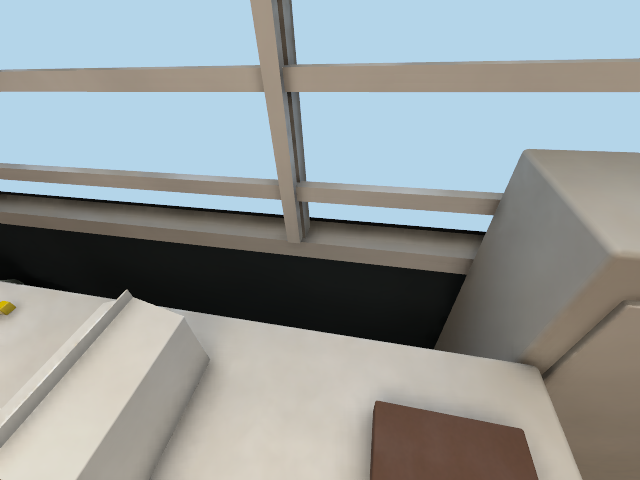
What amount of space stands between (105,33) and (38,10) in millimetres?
130

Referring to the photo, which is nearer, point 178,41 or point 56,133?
point 178,41

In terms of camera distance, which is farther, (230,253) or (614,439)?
(230,253)

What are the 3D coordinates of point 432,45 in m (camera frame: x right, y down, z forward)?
(0.178, -0.307, 0.434)

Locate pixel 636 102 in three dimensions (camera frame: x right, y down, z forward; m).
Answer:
(0.495, -0.215, 0.430)

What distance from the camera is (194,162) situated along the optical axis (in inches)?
26.20

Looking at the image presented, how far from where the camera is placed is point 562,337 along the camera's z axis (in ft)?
1.119

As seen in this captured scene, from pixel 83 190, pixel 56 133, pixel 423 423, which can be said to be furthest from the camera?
pixel 83 190

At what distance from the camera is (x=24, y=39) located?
0.555 metres

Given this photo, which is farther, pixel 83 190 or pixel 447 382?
pixel 83 190

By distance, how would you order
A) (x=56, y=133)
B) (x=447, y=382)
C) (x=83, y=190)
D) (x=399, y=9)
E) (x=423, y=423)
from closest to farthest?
(x=423, y=423)
(x=447, y=382)
(x=399, y=9)
(x=56, y=133)
(x=83, y=190)

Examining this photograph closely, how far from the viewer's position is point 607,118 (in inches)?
17.73

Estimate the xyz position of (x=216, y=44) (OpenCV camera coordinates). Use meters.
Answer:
(-0.186, -0.351, 0.493)

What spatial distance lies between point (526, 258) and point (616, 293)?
0.118 meters

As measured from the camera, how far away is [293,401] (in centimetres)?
36.2

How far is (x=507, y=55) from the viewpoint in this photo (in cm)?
42.4

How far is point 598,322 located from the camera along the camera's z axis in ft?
1.028

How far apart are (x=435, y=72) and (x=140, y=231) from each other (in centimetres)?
80.0

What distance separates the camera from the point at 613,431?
1.474 ft

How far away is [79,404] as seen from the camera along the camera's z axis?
0.832 ft

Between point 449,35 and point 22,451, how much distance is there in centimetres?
68.6

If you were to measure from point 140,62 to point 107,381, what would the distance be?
575mm

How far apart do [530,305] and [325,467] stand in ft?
1.098
